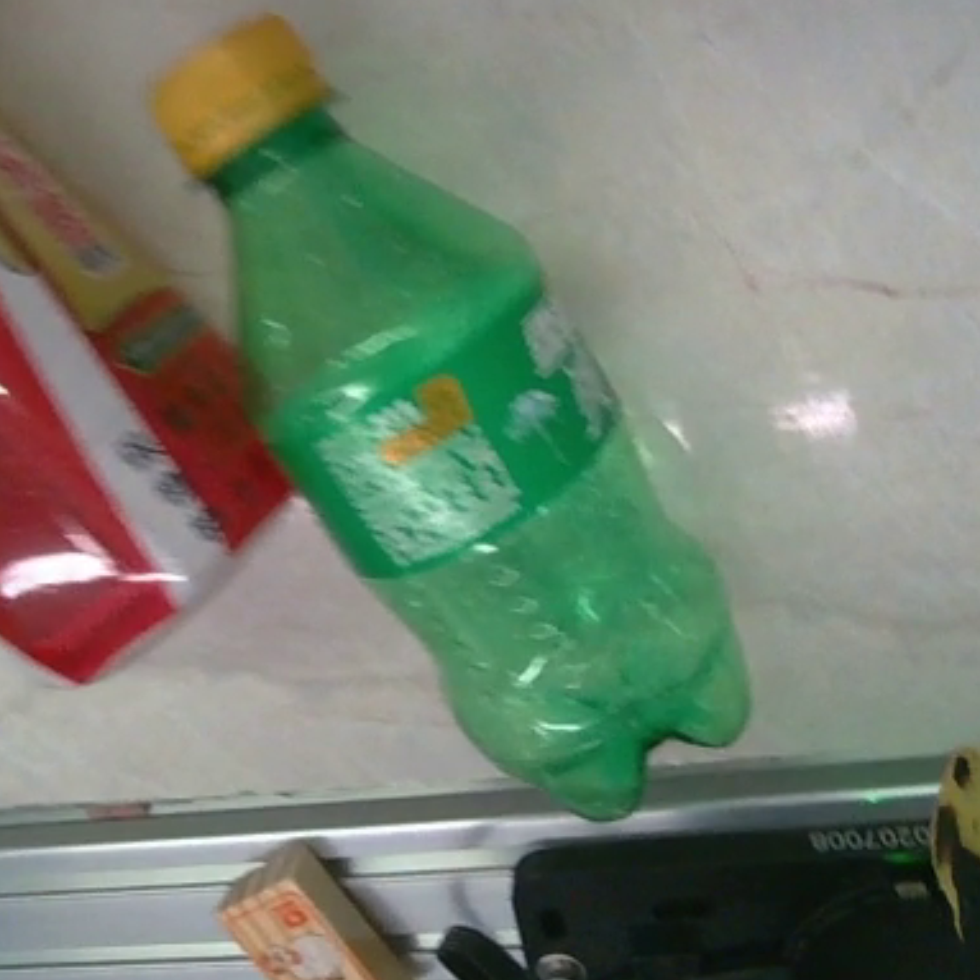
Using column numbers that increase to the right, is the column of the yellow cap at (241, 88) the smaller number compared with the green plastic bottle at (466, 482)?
yes

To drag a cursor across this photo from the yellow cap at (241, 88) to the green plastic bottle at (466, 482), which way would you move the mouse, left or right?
right

